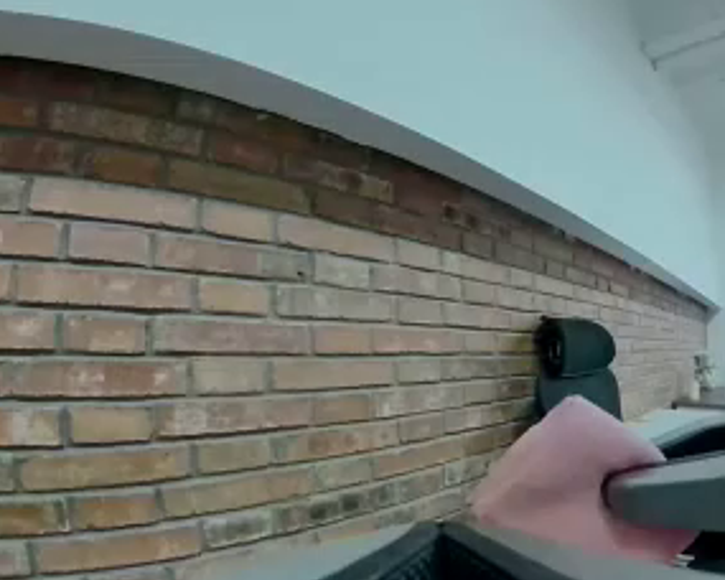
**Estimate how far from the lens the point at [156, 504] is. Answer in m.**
0.470 m

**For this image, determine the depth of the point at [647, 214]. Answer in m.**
1.251 m

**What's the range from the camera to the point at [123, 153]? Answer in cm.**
51.5 cm

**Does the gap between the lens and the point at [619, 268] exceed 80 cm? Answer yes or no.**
yes

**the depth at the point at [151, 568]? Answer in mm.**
444 mm

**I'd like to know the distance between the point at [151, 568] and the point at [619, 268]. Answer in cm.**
171.5 cm

